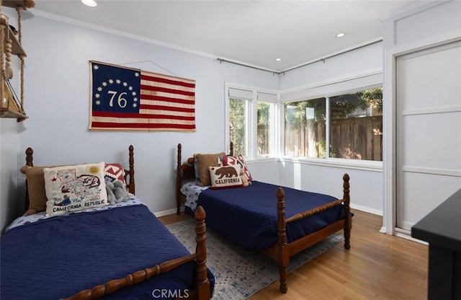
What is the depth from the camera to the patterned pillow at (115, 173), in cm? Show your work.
Edges: (104, 174), (125, 174)
Real size across the line of sight ≈ 23.8 cm
Size in pixels = 125 − 104 = 21 px
Focal length ≈ 230 px
Depth = focal length × real size / size in pixels = 230 × 23.8 / 21 = 260.7 cm
